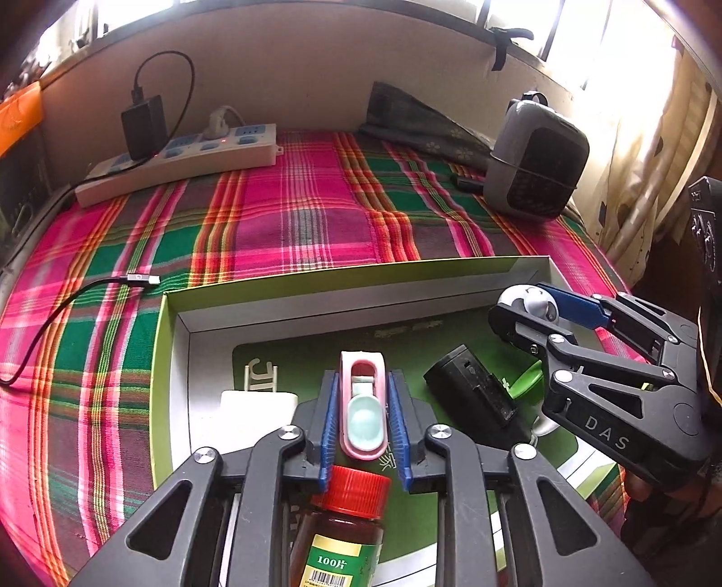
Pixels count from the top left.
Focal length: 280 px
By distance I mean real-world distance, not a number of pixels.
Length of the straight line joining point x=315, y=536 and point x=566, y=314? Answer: 18.0 cm
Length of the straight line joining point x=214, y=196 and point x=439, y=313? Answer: 21.1 cm
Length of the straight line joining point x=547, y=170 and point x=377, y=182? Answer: 17.9 cm
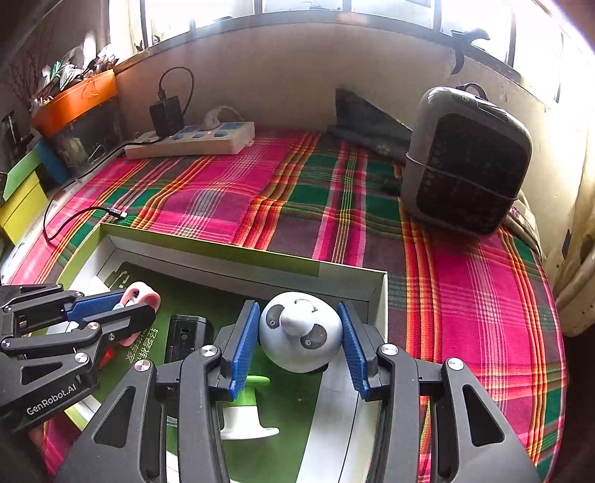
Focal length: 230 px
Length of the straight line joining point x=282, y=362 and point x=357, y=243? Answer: 11.4 cm
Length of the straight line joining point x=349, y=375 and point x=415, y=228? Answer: 14.9 cm
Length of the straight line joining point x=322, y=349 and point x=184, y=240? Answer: 10.9 cm
